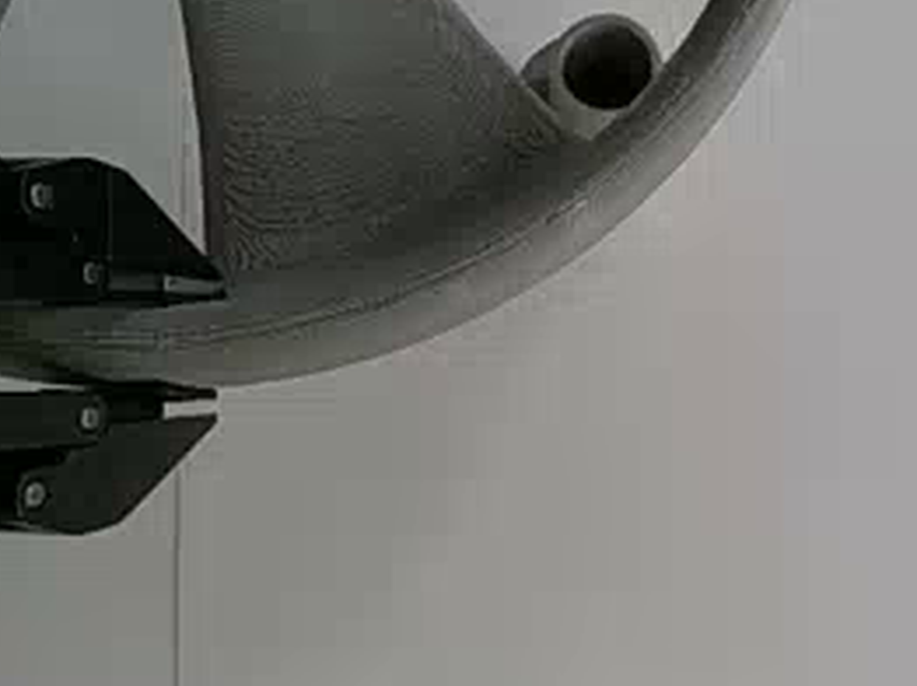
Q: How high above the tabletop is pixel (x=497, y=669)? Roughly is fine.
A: Its height is 0 cm.
